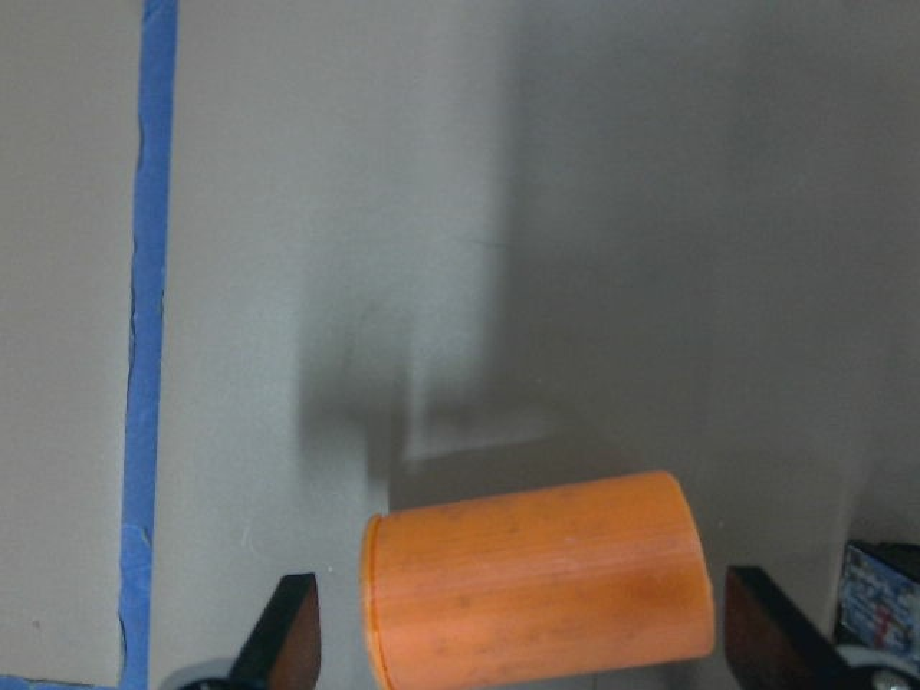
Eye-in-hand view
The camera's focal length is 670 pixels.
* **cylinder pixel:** (536, 577)
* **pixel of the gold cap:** no gold cap in this image
